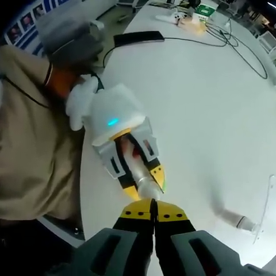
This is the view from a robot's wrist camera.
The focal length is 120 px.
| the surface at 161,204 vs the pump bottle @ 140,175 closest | the surface at 161,204 |
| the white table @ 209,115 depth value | 25.0 centimeters |
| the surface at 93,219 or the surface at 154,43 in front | the surface at 93,219 |
